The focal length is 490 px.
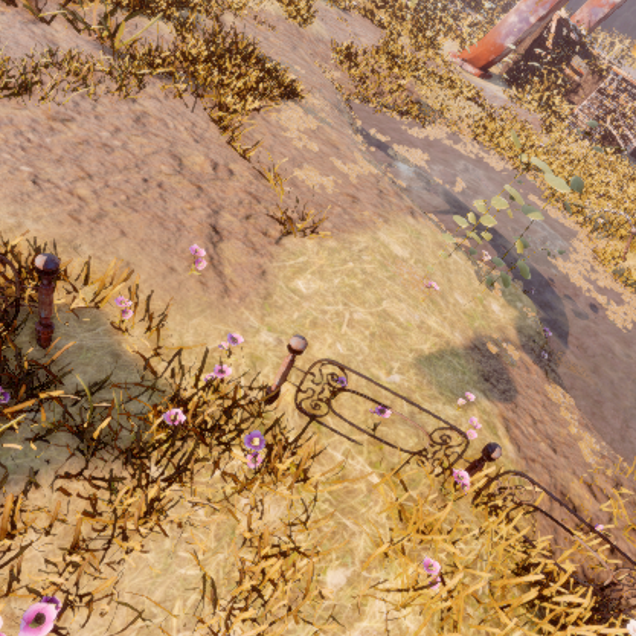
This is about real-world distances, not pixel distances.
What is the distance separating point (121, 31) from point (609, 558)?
10.8 metres

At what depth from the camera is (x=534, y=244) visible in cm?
1214

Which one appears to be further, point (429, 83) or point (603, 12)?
point (603, 12)

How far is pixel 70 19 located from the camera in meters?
9.44

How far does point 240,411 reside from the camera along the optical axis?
4682 mm

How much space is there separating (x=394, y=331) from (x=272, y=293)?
1661mm

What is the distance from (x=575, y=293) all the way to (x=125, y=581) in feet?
35.6

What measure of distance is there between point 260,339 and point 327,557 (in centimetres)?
244

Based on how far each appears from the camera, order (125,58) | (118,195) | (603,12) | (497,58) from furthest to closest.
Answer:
(603,12) → (497,58) → (125,58) → (118,195)

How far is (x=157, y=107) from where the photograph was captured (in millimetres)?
8332

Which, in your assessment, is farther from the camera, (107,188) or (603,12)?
(603,12)

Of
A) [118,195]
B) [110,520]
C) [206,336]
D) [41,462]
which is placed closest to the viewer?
[110,520]

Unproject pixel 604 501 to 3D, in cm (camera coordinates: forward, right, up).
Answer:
(595, 376, -240)

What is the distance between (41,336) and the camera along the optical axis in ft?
14.3

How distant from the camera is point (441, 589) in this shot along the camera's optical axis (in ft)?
11.1

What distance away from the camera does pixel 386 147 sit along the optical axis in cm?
1286

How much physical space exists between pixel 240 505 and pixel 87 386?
1649mm

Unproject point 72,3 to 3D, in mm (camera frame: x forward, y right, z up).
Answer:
(9779, -4481, 5822)

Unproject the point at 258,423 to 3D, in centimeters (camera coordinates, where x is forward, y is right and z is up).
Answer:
(464, -53, -99)

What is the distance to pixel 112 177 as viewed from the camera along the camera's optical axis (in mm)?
6594

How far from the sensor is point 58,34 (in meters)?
8.81

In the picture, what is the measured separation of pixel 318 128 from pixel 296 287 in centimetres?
550
